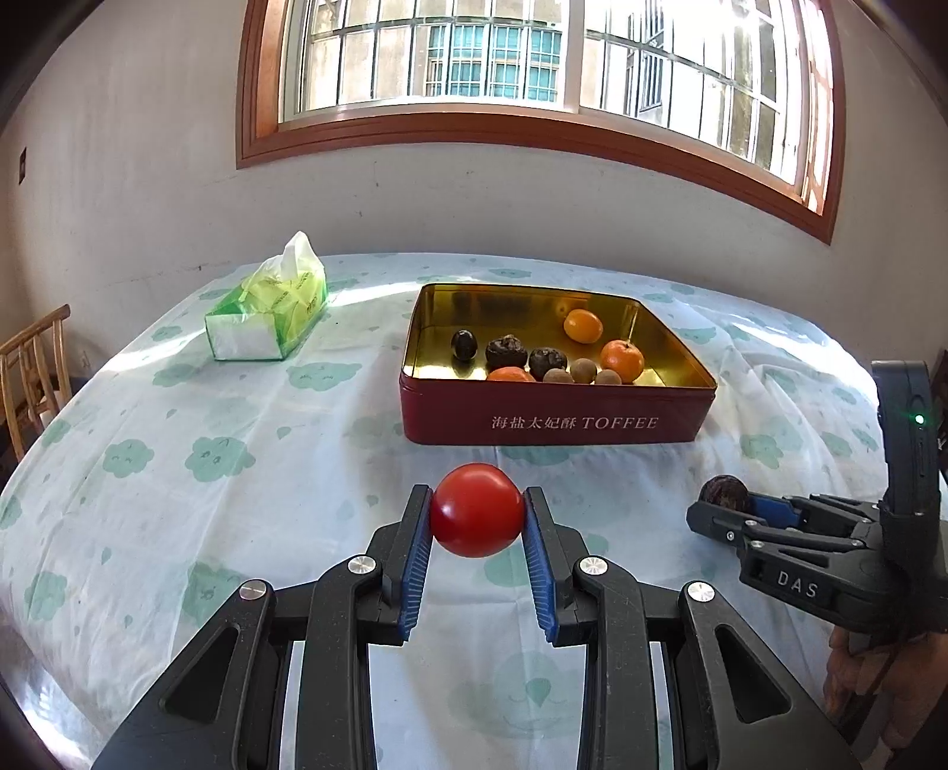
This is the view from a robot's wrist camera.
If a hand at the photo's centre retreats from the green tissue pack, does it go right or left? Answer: Right.
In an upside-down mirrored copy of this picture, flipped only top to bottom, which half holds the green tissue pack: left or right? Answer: Left.
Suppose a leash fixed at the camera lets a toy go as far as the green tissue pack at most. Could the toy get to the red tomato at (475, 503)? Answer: Yes.
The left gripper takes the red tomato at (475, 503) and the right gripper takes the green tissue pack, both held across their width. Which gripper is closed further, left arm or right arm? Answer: Left arm.
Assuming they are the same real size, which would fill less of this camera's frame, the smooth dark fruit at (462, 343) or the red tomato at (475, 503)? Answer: The smooth dark fruit.
